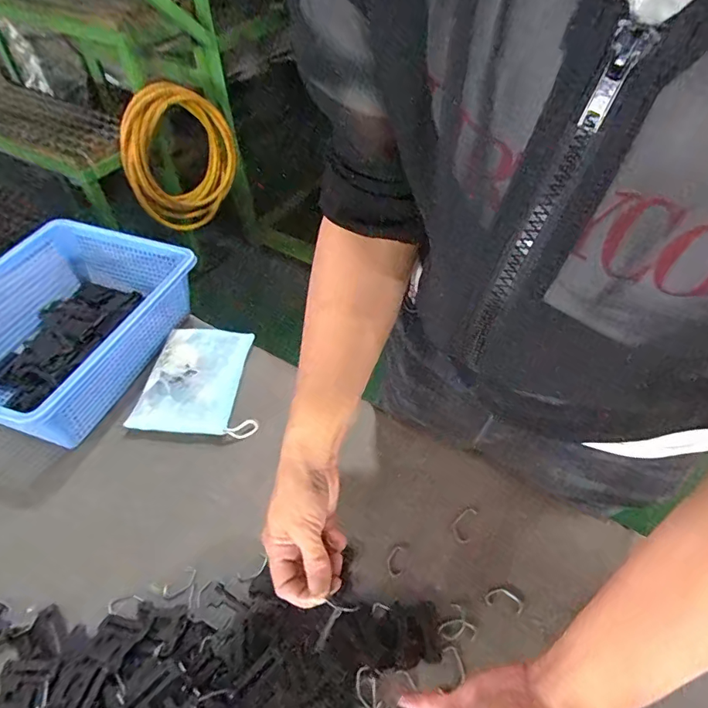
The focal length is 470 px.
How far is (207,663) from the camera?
396mm

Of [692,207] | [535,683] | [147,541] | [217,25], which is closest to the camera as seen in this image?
[692,207]

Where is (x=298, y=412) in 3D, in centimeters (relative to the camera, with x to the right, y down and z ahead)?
(-4.4, 4.8, 38.2)

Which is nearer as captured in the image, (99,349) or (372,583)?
(372,583)

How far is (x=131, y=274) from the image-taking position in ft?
2.341

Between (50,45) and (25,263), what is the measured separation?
217.9 cm

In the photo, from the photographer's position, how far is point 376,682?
15.51 inches

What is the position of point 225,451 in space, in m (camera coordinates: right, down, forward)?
(-0.153, 0.118, 0.562)

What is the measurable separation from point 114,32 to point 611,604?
5.580 feet

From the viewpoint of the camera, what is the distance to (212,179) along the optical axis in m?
1.635

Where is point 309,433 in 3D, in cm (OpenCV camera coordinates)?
(-3.6, 6.5, 38.1)

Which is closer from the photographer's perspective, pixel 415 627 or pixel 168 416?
pixel 415 627

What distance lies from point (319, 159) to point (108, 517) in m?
2.003

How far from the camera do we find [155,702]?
370 millimetres

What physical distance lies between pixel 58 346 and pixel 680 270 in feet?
2.274

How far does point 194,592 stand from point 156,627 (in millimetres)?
41

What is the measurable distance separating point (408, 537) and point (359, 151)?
0.374 metres

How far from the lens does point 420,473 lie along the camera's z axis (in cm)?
54.1

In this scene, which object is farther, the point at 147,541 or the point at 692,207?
the point at 147,541

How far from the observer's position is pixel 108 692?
0.385 metres

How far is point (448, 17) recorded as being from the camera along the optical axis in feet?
0.637

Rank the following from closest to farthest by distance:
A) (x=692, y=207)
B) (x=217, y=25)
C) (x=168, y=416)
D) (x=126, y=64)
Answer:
(x=692, y=207) → (x=168, y=416) → (x=126, y=64) → (x=217, y=25)

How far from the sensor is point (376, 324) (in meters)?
0.379
